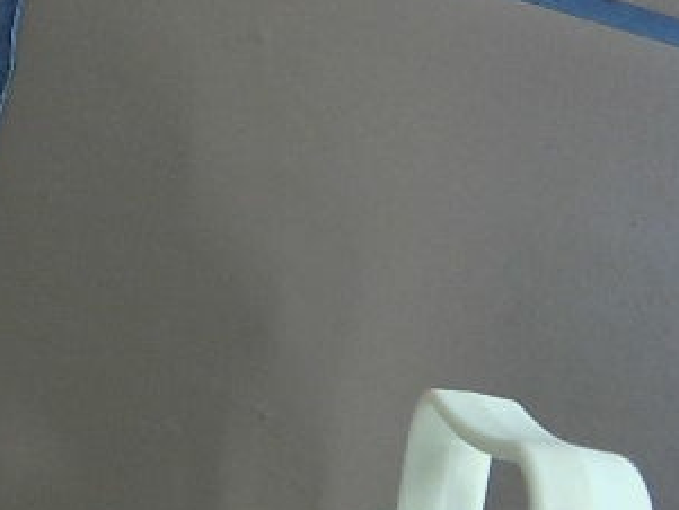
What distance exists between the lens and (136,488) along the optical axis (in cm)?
34.0

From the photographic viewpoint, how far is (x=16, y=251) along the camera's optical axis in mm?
326

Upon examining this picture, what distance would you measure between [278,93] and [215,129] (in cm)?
2.5

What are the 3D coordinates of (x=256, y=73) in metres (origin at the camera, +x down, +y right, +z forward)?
(-0.060, -0.028, 0.348)

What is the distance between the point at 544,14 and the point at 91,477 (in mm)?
225

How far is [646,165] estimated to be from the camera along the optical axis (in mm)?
397

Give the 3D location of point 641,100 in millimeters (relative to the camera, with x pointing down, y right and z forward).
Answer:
(-57, 111, 395)

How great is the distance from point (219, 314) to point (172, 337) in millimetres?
17

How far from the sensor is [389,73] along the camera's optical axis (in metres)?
0.363

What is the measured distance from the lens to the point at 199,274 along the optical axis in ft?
1.131

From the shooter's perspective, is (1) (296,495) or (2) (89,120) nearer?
(2) (89,120)

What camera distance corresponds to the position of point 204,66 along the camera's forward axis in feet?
1.125

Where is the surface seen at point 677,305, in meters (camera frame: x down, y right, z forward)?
(0.019, 0.127, 0.403)

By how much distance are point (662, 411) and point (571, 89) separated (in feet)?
0.412

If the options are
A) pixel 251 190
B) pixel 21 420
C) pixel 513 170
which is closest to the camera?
pixel 21 420

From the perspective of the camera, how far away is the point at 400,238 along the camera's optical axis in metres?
0.367

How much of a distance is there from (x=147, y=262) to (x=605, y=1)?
7.52 inches

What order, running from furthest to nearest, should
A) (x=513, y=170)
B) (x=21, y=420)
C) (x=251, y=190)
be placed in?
(x=513, y=170)
(x=251, y=190)
(x=21, y=420)

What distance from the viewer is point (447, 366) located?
374 millimetres

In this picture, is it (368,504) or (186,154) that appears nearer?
(186,154)

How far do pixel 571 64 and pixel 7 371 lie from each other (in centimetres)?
22.4

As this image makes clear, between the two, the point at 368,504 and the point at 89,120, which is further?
the point at 368,504

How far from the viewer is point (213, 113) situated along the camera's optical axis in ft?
1.130
